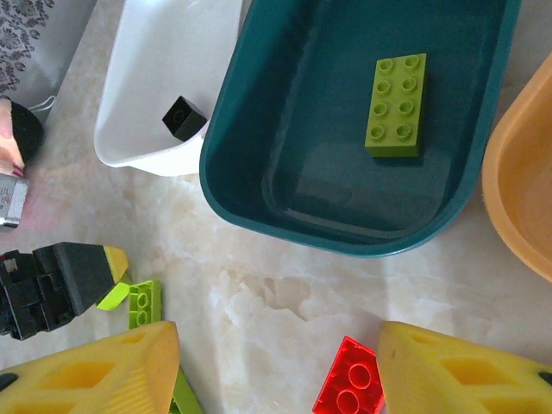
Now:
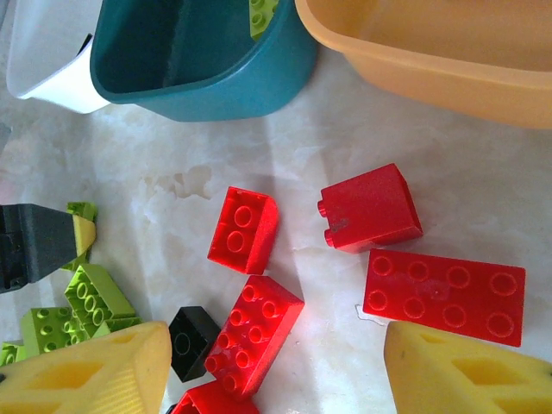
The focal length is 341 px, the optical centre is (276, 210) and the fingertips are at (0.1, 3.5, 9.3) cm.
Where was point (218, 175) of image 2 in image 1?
[319, 297]
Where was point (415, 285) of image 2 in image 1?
out of view
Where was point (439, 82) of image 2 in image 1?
out of view
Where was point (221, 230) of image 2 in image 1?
[330, 382]
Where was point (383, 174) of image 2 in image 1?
out of view
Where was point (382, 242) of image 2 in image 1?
out of view
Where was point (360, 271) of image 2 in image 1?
out of view
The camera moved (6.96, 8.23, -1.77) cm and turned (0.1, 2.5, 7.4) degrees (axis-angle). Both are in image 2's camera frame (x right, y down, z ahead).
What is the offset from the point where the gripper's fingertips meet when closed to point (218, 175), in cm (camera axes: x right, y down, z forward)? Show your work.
Same point in image 1: (319, 297)
Lens distortion: small
With the camera's turn undone = (319, 297) rotated by (-0.1, -2.5, -7.4) degrees = (315, 292)
Shift in y = 292 - 175 = 117 px
Pixels from centre = 292 - 210 = 82 px
Depth = (focal length × move down - pixels from centre × move ahead) / shift = (341 × 8.23 - 82 × (-1.77)) / 117 = (2806.43 - (-145.14)) / 117 = 2951.57 / 117 = 25.2 cm
Right of the camera = (x - centre x) × depth / focal length = (218 - 276) × 25.2 / 341 = -4.3 cm
Down from the camera = (y - centre y) × depth / focal length = (175 - 210) × 25.2 / 341 = -2.6 cm
From the fingertips = (right, down, depth) - fingertips = (-4.3, -2.6, 25.2) - (0.1, 3.5, 9.3) = (-4.4, -6.1, 15.9) cm
Between the fingers? no
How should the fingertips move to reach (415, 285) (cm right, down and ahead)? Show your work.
Same point in image 1: out of view, so can't triangulate
Depth by eye ≈ 15.1 cm
Right of the camera = (x - centre x) × depth / focal length = (415 - 276) × 15.1 / 341 = 6.2 cm
Down from the camera = (y - centre y) × depth / focal length = (285 - 210) × 15.1 / 341 = 3.3 cm
From the fingertips = (right, down, depth) - fingertips = (6.2, 3.3, 15.1) - (0.1, 3.5, 9.3) = (6.1, -0.2, 5.8) cm
Between the fingers? no
